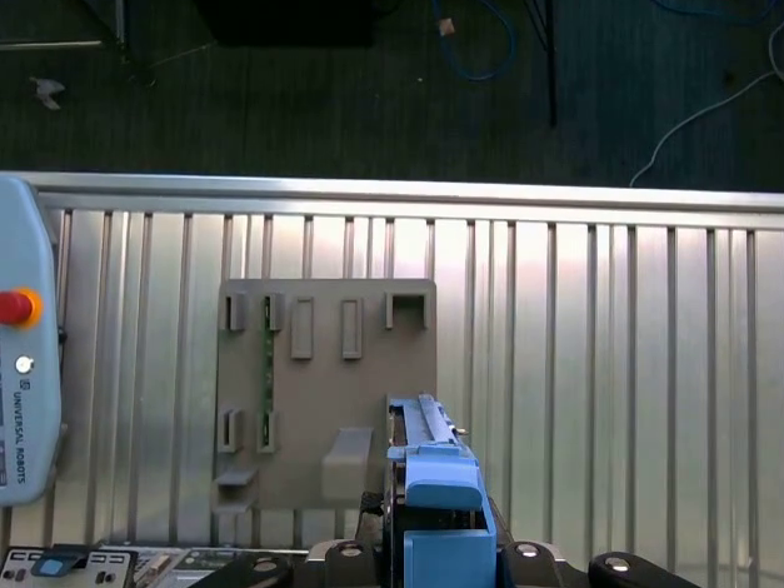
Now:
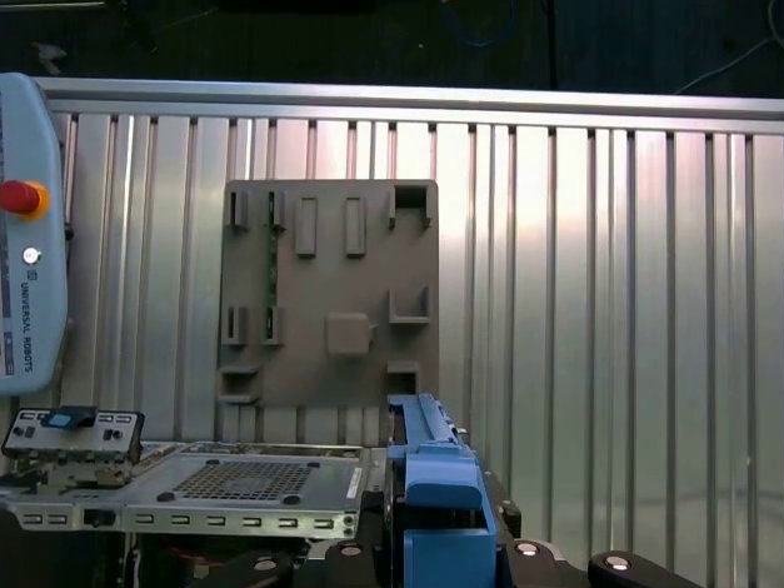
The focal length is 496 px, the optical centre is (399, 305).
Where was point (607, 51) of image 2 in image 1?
[607, 85]
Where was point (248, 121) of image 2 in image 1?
[243, 217]
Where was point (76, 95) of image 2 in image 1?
[70, 189]
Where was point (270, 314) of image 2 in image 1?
[266, 420]
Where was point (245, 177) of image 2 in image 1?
[241, 274]
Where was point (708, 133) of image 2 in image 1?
[709, 228]
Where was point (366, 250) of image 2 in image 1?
[363, 354]
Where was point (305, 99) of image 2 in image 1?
[301, 194]
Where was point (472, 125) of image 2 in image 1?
[470, 221]
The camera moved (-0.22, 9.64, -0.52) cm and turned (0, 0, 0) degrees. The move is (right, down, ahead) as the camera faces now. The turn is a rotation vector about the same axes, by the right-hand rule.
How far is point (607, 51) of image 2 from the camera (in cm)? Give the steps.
Same point in image 1: (607, 85)
Lens distortion: small
With the camera's turn undone = (607, 85) rotated by (0, 0, 0) degrees = (607, 85)
Parallax in y = 85 - 51 = 34 px
Pixels from centre = 85 - 305 = -220 px
Depth = (focal length * move down - pixels from centre * move ahead) / parallax = (496 * 9.64 - (-220) * (-0.52)) / 34 = (4781.44 - 114.4) / 34 = 4667.04 / 34 = 137.3 cm
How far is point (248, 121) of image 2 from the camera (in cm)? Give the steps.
Same point in image 1: (243, 217)
Lens distortion: small
With the camera's turn undone = (243, 217) rotated by (0, 0, 0) degrees = (243, 217)
Parallax in y = 217 - 121 = 96 px
Pixels from centre = 217 - 305 = -88 px
Depth = (focal length * move down - pixels from centre * move ahead) / parallax = (496 * 9.64 - (-88) * (-0.52)) / 96 = (4781.44 - 45.76) / 96 = 4735.68 / 96 = 49.3 cm
